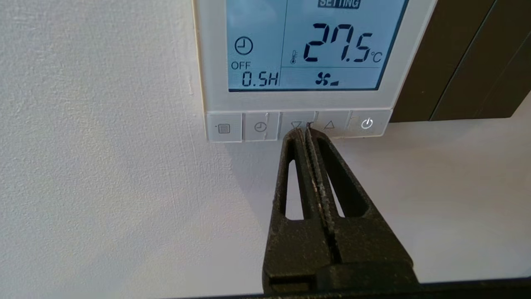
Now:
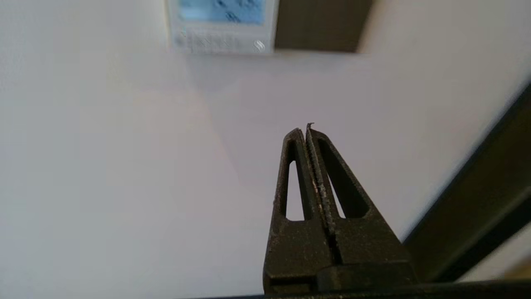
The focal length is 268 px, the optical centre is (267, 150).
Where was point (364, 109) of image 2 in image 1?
[491, 191]
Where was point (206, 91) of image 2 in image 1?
[258, 190]
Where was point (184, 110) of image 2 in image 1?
[220, 218]
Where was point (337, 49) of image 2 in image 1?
[485, 116]
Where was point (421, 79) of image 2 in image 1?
out of view
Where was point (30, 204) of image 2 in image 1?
out of view
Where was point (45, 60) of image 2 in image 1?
out of view
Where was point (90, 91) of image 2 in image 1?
[63, 207]
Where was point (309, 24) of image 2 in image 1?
[454, 82]
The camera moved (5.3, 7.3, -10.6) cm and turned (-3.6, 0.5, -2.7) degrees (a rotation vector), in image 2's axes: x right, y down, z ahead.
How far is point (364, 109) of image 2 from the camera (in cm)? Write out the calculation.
Same point in image 1: (491, 191)
Lens distortion: small
Corrected for the turn = (491, 191) rotated by (3.6, -0.5, 2.7) degrees = (483, 184)
Parallax in x = 483 - 364 = 119 px
Pixels from centre = 483 - 267 = 216 px
Depth = (focal length × move right - pixels from centre × move ahead) / parallax = (268 × 5.3 - 216 × (-10.6)) / 119 = (1420.4 - (-2289.6)) / 119 = 3710 / 119 = 31.2 cm
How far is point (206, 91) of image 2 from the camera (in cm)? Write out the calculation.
Same point in image 1: (258, 190)
Lens distortion: small
Corrected for the turn = (258, 190) rotated by (3.6, -0.5, 2.7) degrees = (254, 172)
Parallax in y = 172 - 91 = 81 px
Pixels from centre = 172 - 150 = 22 px
Depth = (focal length × move down - pixels from centre × move ahead) / parallax = (268 × 7.3 - 22 × (-10.6)) / 81 = (1956.4 - (-233.2)) / 81 = 2189.6 / 81 = 27.0 cm
